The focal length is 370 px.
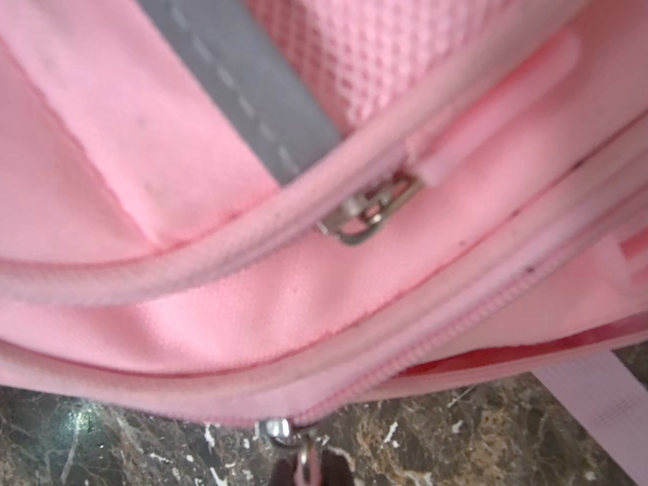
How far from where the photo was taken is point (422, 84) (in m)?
0.050

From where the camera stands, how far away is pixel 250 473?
166 mm

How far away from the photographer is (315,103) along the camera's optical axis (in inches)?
1.96

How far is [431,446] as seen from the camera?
0.155m

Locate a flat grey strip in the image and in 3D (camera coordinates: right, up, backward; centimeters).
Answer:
(221, 57), at (-1.3, 2.2, -4.8)

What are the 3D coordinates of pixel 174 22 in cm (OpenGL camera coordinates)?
(-1.9, 2.6, -4.7)

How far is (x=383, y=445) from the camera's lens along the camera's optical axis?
0.515 feet

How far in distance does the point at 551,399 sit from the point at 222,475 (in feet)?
0.490

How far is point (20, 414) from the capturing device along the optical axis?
175 millimetres

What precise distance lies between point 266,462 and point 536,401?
12.0 centimetres

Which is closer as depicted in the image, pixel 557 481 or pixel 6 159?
pixel 6 159

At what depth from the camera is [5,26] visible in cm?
5.0

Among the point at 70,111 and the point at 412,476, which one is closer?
the point at 70,111

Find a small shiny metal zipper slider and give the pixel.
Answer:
(374,208)

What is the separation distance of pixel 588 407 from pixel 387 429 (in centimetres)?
8.0

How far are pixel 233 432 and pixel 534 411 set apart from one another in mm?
130

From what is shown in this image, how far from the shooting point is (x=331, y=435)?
6.24 inches

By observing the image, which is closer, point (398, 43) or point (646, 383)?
point (398, 43)

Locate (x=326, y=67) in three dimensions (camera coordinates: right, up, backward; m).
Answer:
(0.000, 0.022, -0.050)
